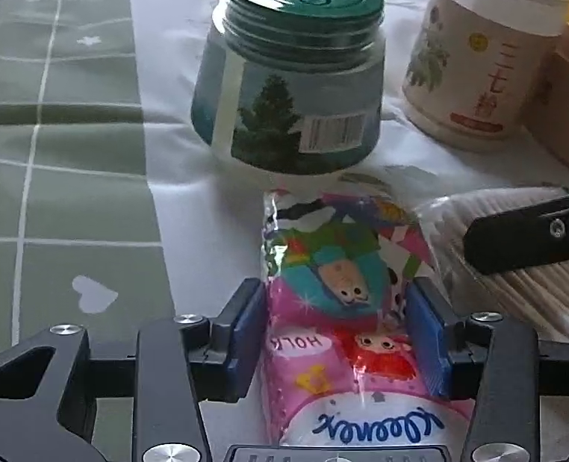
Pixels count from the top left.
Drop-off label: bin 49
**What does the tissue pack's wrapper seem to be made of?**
Thin, shiny plastic.

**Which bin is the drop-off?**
The drop-off is bin 49.

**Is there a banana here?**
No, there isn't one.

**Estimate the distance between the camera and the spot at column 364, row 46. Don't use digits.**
two hundred seven millimetres

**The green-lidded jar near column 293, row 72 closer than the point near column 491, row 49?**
yes

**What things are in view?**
A pink Kleenex pack, a jar with a green lid, a pale container with a printed label, a clear plastic-wrapped item and a checked cloth are in view.

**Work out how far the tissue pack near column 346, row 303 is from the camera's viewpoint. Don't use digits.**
one hundred forty-four millimetres

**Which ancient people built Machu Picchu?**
The Inca.

